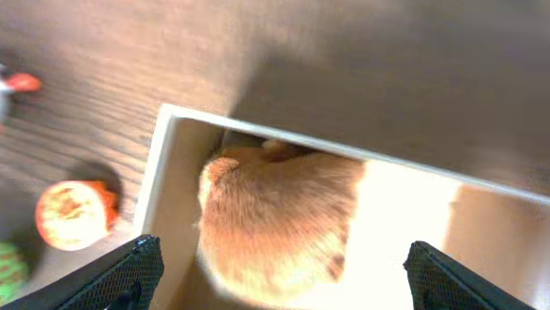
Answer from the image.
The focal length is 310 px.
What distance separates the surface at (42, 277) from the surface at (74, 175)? 91 millimetres
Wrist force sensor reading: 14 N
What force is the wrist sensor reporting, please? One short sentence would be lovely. The wrist force sensor is reporting 14 N.
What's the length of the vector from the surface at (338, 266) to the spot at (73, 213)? 196 millimetres
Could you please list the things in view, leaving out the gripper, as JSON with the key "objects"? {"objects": ["pale-rimmed box", "fluffy brown object", "round orange object with a pale face", "green object", "red and grey object", "dark wood-look surface"]}
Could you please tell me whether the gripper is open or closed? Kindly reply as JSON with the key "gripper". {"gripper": "open"}
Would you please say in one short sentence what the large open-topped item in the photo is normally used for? It is normally used for holding or storing things.
